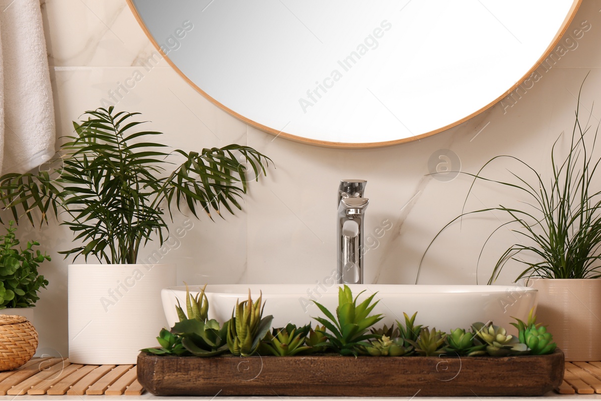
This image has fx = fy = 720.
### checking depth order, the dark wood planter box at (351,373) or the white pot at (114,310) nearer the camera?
the dark wood planter box

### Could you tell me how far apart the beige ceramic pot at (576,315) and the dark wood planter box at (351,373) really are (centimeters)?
Roughly 39.9 cm.

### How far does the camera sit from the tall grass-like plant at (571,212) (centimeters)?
115.7 cm, roughly.

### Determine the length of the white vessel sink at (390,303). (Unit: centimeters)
around 43.1 cm

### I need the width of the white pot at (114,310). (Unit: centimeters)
Probably around 15.3 cm.

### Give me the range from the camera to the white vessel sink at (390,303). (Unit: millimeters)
It's roughly 832 mm from the lens.

